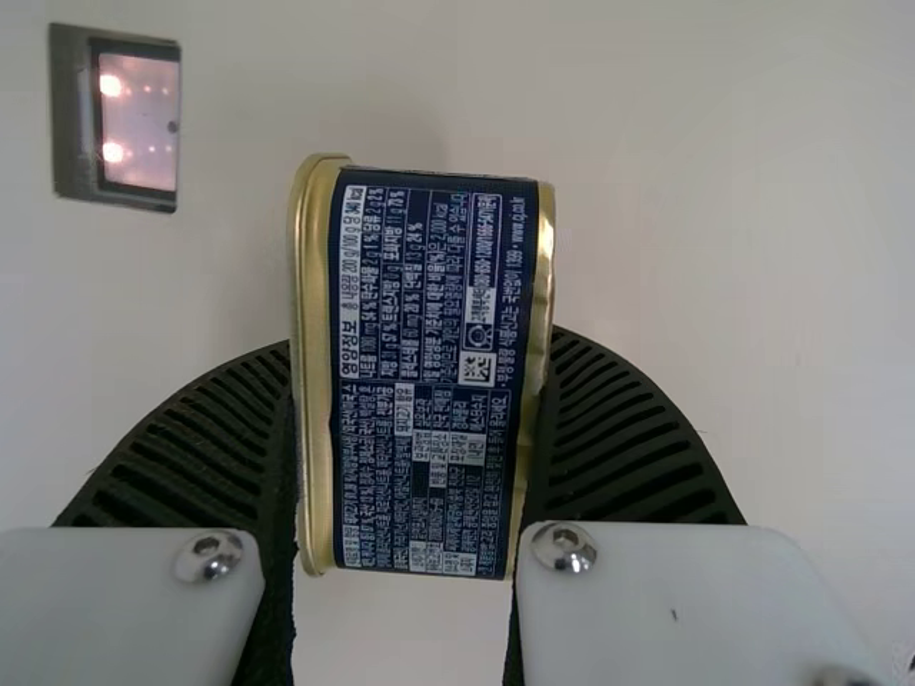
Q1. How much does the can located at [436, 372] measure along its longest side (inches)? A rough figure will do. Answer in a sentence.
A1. Tip to tip, the can located at [436, 372] measures about 3 inches.

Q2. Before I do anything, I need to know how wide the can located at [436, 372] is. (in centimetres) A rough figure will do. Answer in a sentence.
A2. Measured across, the can located at [436, 372] comes to 5 centimetres.

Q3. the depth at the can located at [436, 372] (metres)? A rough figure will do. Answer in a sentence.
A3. From the viewpoint of this photo, the can located at [436, 372] is 0.10 metres away.

